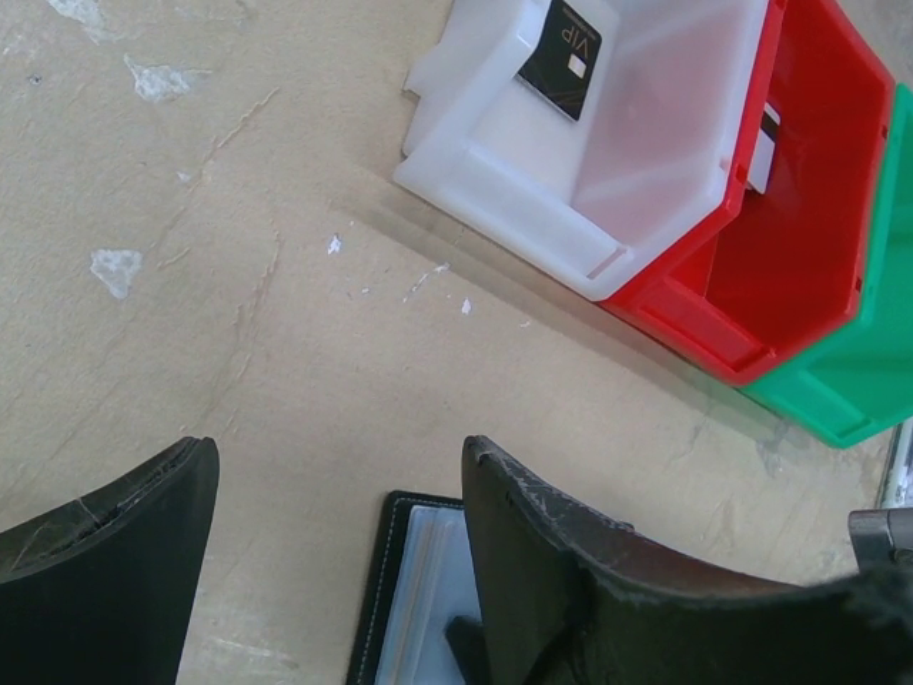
### To move the red bin at (748, 291) farther from the frame's centre, would a right or left pan of the camera help? Return JSON.
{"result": "left"}

### In a 1x2 grid whose cells are indexed by increasing x, which cell contains the green bin at (869, 377), column 1 or column 0? Return JSON.
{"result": "column 1"}

### Which thirds line could the red bin at (748, 291) reach without crossing the centre of the frame: left or right? Return JSON.
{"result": "right"}

### To hide the part of the green bin at (869, 377), which half of the photo should you cover, the right or left? Return JSON.
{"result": "right"}

